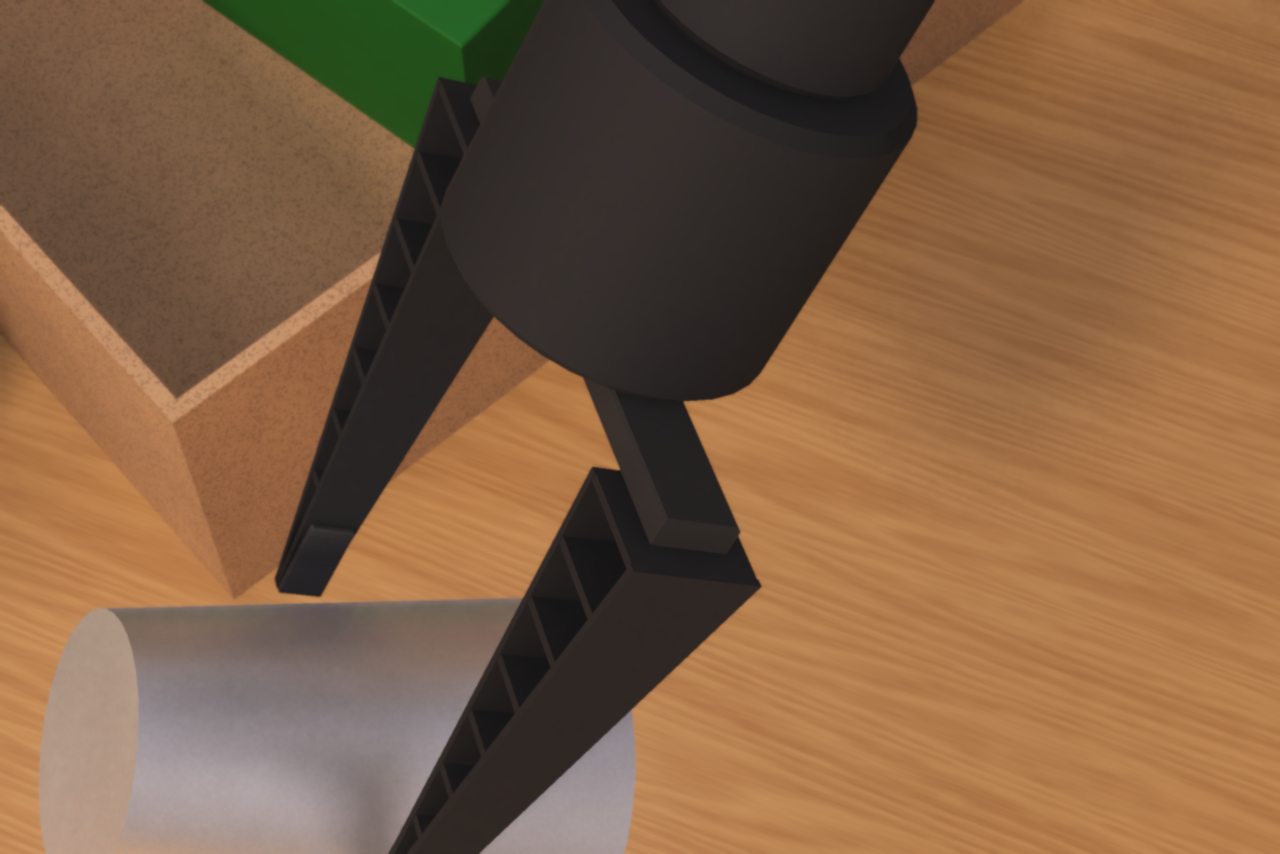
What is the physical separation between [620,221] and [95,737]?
15.7cm

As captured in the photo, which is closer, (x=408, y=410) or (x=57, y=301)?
(x=408, y=410)

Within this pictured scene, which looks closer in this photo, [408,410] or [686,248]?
[686,248]

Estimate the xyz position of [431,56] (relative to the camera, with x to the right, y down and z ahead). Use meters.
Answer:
(-0.066, -0.118, 0.822)

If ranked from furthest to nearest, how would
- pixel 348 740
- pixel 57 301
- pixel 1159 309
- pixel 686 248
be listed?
pixel 1159 309 > pixel 57 301 > pixel 348 740 > pixel 686 248

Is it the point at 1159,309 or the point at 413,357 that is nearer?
the point at 413,357

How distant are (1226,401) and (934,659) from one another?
135 millimetres

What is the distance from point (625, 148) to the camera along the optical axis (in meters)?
0.39

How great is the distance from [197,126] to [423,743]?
1.485 ft

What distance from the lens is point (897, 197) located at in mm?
880

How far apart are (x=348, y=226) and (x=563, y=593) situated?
18.27 inches

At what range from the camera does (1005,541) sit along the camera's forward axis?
0.82 meters

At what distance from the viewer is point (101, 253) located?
86.6cm

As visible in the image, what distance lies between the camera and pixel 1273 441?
0.84 m

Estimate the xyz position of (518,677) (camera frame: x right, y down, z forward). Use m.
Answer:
(-0.020, 0.042, 0.429)

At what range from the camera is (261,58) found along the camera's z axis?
0.90 metres

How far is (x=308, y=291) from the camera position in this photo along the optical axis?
0.86m

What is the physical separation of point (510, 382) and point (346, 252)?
2.99 inches

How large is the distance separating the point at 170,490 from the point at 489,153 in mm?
390

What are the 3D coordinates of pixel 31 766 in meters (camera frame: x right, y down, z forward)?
(-0.185, 0.103, 0.785)

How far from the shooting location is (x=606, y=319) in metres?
0.40

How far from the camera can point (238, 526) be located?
77.7 centimetres

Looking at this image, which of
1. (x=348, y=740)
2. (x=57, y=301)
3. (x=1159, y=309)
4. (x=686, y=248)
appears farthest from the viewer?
(x=1159, y=309)
